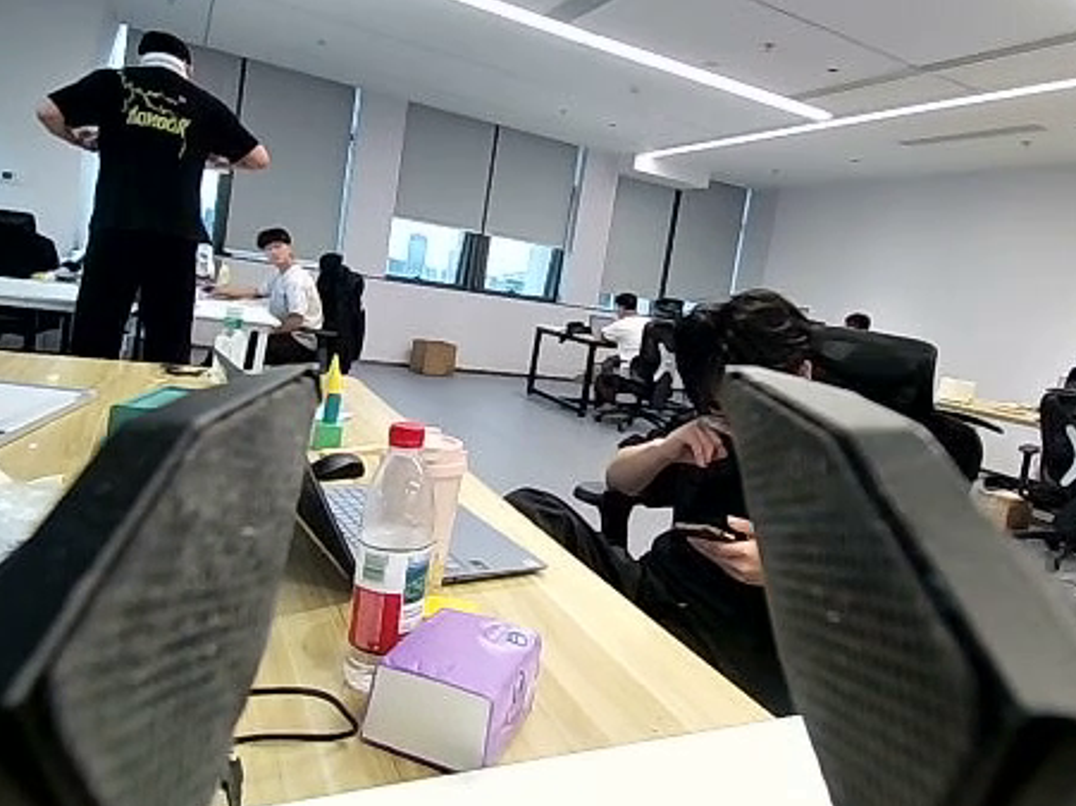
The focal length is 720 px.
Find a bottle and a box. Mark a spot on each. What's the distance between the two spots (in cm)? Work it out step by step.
Bottle: at (399, 497), depth ≈ 55.9 cm
Box: at (452, 692), depth ≈ 46.7 cm
Difference across the image ≈ 11.3 cm
Depth difference = 55.9 - 46.7 = 9.2 cm
Straight-line distance = √(difference across the image² + depth difference²) = √(11.3² + 9.2²) = 14.6 cm
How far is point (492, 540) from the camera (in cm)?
81.0
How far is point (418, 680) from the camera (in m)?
0.471
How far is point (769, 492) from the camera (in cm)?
8.4
